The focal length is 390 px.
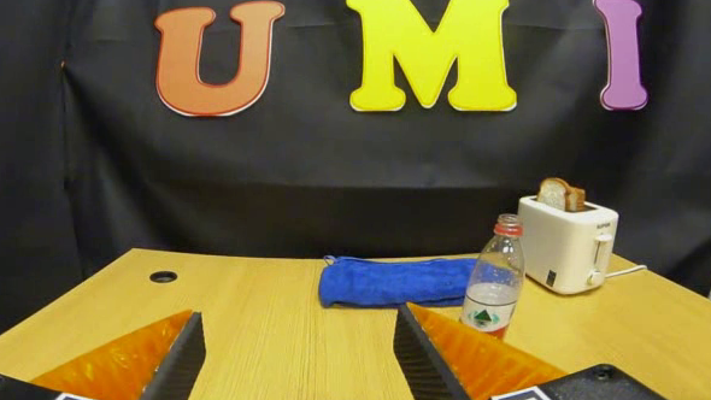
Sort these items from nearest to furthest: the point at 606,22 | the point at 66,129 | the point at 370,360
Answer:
the point at 370,360, the point at 606,22, the point at 66,129

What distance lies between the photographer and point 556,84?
2.328ft

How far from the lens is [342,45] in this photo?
724 mm

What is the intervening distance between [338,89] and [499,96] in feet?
1.094

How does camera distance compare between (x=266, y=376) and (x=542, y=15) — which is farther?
(x=542, y=15)

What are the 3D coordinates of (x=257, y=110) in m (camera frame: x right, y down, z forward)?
(-0.199, -0.207, 0.745)

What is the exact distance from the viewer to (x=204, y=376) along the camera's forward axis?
38.0cm

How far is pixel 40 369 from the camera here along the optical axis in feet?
0.969

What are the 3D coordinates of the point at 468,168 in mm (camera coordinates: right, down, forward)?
(229, -68, 752)

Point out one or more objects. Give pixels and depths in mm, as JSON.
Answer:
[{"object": "light wooden counter", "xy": [281, 319], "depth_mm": 543}]

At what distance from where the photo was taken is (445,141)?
0.747 meters

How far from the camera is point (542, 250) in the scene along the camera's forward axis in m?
0.645

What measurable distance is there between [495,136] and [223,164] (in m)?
0.562

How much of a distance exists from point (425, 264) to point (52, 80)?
3.199 ft

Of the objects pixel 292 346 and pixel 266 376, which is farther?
pixel 292 346

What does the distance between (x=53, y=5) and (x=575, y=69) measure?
126.1 cm

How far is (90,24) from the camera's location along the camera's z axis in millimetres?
690

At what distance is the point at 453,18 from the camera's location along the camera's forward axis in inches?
27.60
